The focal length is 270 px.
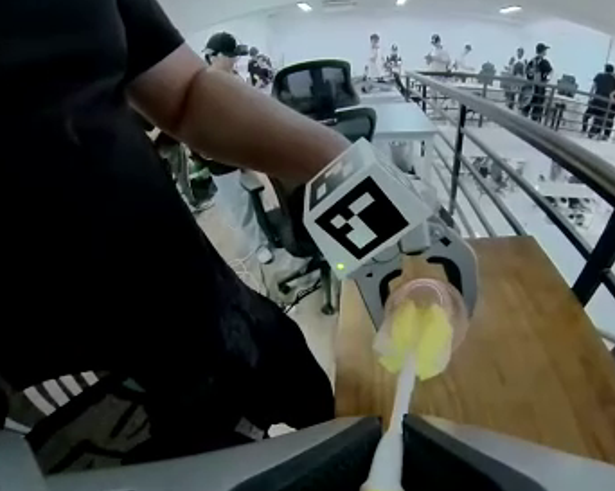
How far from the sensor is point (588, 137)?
3.533 m

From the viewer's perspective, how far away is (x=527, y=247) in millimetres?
651

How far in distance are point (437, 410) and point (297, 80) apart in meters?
1.124

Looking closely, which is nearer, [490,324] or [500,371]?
[500,371]

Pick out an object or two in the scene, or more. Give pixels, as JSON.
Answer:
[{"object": "cup", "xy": [428, 301]}]

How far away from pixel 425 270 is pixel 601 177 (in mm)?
555

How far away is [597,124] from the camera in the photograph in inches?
130.02

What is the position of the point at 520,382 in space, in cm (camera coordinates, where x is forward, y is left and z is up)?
(37.1, -40.3, -26.5)

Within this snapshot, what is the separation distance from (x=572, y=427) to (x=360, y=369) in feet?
1.446

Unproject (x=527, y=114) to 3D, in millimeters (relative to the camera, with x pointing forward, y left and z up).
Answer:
(3926, -4029, 2782)

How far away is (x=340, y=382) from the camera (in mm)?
493

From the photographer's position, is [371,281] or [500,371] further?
[500,371]

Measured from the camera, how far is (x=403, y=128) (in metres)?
1.869

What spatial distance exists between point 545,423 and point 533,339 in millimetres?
197

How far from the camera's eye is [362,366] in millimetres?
511

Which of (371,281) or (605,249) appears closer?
(371,281)

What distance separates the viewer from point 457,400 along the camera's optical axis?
396 mm

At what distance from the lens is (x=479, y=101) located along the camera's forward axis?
1.219 m
